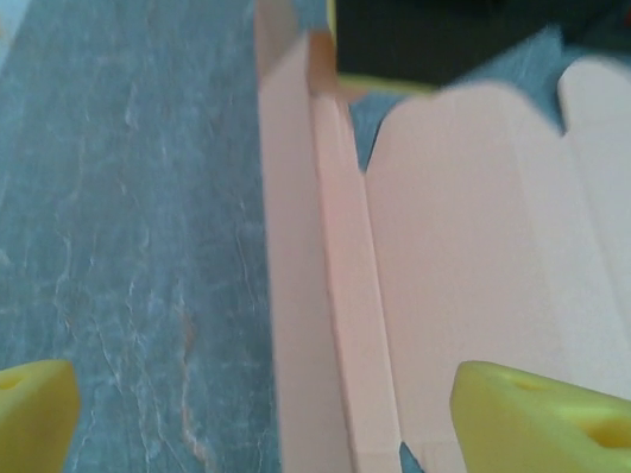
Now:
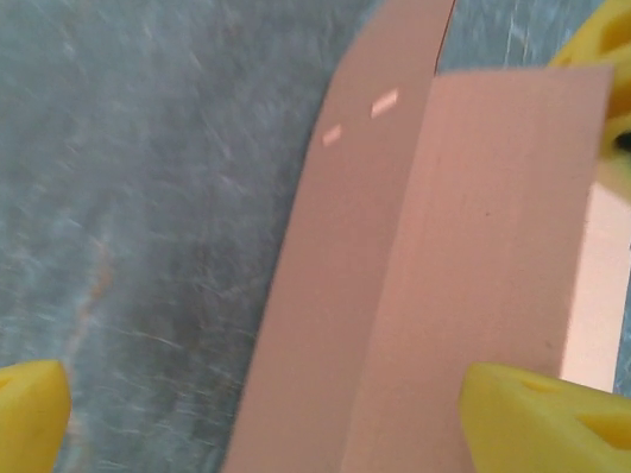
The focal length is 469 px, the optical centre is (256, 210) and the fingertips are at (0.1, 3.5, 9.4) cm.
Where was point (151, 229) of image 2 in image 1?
[209, 283]
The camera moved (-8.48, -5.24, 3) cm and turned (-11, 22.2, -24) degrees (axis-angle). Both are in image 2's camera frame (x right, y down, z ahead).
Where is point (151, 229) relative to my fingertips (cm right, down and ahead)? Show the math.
Same point in image 1: (209, 283)
Lens distortion: small
Corrected for the turn = (209, 283) rotated by (11, -22.2, 24) degrees = (3, 128)
Parallax in x = 3 − 151 = -148 px
Pixels from centre = 3 − 256 = -253 px
Depth = (focal length × move right − pixels from centre × move ahead) ÷ parallax = (469 × (-8.48) − (-253) × 3) ÷ (-148) = (-3977.12 − (-759)) ÷ (-148) = -3218.12 ÷ (-148) = 21.7 cm
Right of the camera = (x − centre x) × depth ÷ focal length = (151 − 256) × 21.7 ÷ 469 = -4.9 cm
Down from the camera = (y − centre y) × depth ÷ focal length = (229 − 210) × 21.7 ÷ 469 = 0.9 cm
From the fingertips = (right, down, depth) − fingertips = (-4.9, 0.9, 21.7) − (0.1, 3.5, 9.4) = (-5.0, -2.6, 12.3) cm
Between the fingers? no
